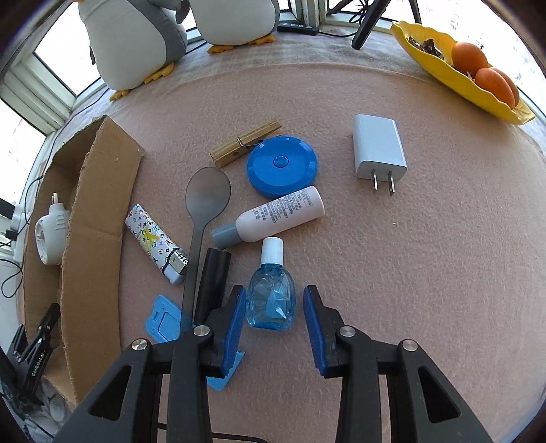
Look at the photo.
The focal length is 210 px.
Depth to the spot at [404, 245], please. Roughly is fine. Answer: That's 12 cm.
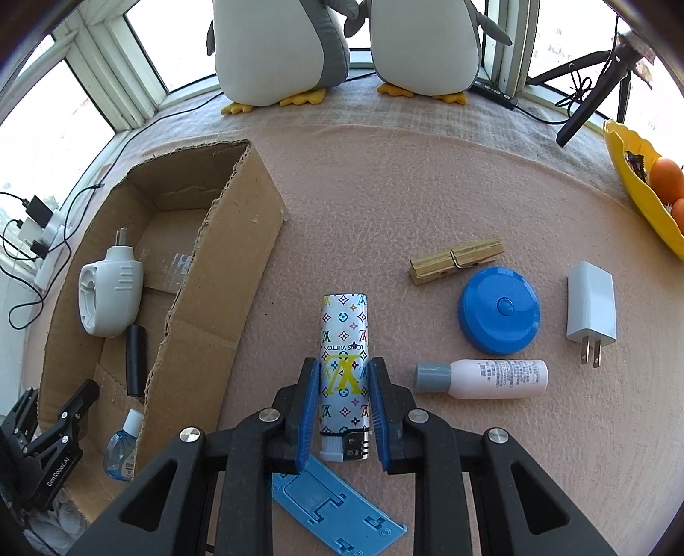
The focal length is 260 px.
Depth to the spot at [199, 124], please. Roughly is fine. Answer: That's 29 cm.
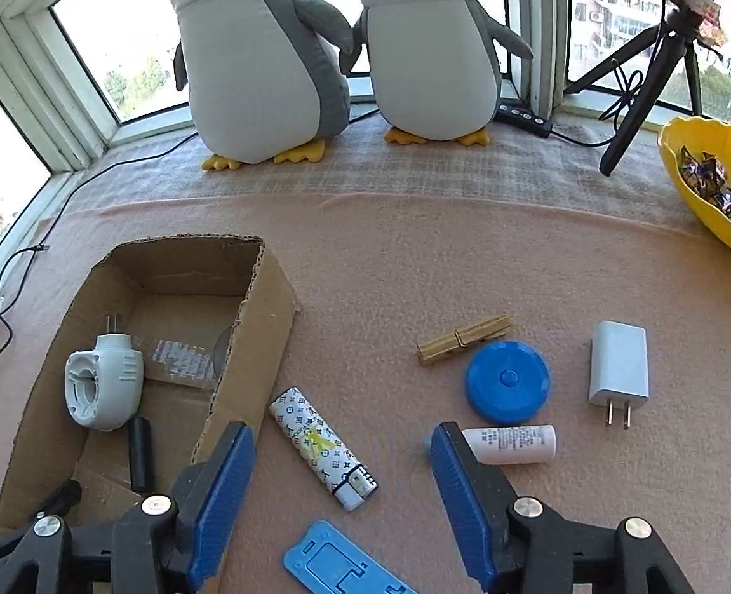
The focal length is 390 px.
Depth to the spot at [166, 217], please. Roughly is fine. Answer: That's 38 cm.
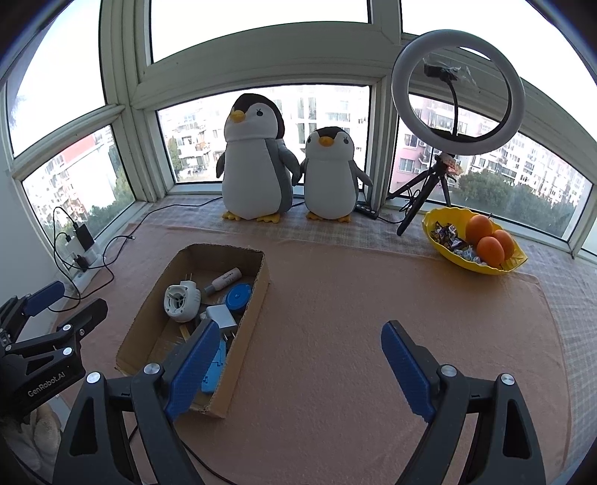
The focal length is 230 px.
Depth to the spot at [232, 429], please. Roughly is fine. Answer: That's 23 cm.
